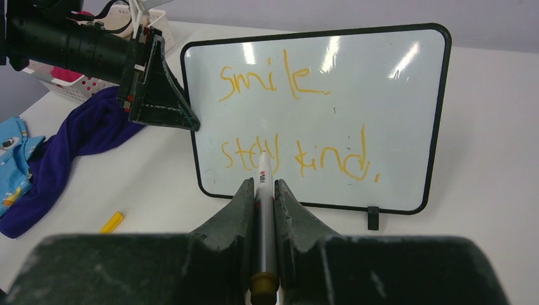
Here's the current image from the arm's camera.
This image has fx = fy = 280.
Q1. how far away is the marker seen at <264, 279> from the camera in this shot
A rough figure will do.
A1. 0.08 m

Q2. Check whether the width of the whiteboard is under 0.2 m. True or false?
A2. False

